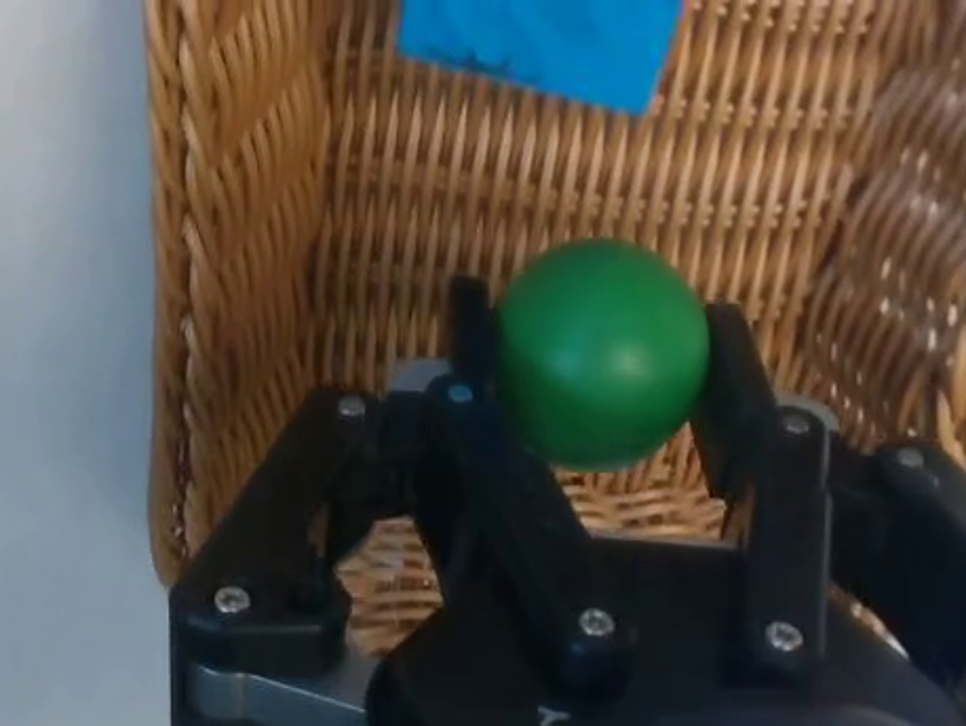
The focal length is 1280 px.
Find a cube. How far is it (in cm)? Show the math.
Position in the image: (536, 45)
Endpoints: (406, 56), (667, 56)
Size in the image = 667 - 406 = 261 px
True size ≈ 4.8 cm
Distance = focal length · true size / size in the image = 1280 · 4.8 / 261 = 23.5 cm
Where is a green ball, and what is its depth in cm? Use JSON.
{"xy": [602, 351], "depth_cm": 19.7}
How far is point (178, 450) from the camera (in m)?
0.305
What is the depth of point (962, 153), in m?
0.274
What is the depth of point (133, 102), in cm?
32.0
